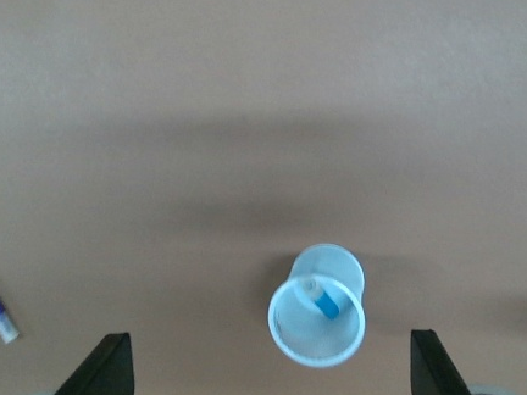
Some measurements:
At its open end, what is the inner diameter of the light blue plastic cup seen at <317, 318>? About 0.083 m
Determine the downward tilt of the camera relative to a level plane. About 72 deg
